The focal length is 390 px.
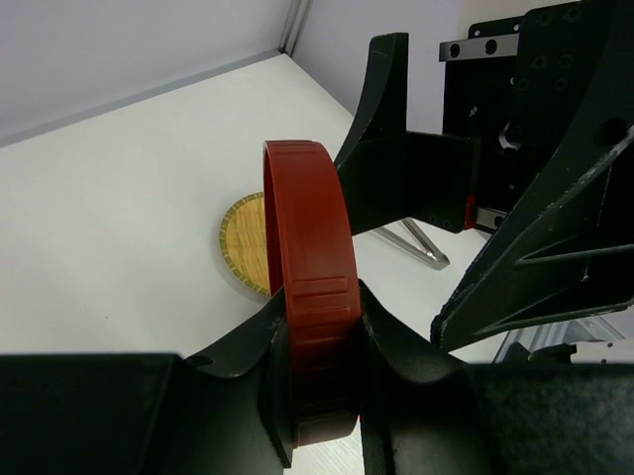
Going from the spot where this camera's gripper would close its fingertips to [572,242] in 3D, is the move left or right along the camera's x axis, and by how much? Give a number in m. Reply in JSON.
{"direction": "right", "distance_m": 0.083}

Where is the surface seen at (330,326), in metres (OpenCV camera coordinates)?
(0.002, 0.023, 0.101)

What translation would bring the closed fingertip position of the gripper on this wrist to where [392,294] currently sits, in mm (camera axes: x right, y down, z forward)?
(111, 70, 466)

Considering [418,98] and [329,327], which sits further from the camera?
[418,98]

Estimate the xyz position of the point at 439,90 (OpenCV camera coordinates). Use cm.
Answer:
(21.9, -27.6, 72.1)

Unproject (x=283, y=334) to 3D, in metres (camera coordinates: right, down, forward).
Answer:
(-0.009, 0.023, 0.090)

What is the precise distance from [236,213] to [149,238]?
12.4 cm

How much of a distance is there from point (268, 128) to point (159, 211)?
263 mm

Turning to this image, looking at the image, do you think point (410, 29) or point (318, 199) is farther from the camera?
point (410, 29)

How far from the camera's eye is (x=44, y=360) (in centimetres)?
3.6

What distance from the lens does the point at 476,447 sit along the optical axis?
0.031 m

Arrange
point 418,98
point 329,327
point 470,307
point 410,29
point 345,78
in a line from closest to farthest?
point 329,327 < point 470,307 < point 410,29 < point 418,98 < point 345,78

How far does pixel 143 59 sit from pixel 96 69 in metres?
0.076

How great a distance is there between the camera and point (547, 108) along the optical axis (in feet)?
0.493

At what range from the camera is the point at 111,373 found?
0.034 metres

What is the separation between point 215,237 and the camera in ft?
1.818

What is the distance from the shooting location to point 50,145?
1.755 ft

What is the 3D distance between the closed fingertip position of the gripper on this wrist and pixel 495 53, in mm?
127

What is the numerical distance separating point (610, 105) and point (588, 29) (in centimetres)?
4.0

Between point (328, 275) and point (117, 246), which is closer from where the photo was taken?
point (328, 275)

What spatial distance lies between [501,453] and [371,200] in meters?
0.187

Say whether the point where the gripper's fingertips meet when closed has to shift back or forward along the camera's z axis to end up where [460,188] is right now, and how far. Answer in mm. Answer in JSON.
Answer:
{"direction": "forward", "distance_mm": 47}

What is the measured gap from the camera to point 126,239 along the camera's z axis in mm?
506

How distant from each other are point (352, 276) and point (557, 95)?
11.3 cm

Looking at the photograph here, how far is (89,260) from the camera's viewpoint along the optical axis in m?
0.476

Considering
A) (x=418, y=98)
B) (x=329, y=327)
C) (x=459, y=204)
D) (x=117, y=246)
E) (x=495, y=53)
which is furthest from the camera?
(x=418, y=98)

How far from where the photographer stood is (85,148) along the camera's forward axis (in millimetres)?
551
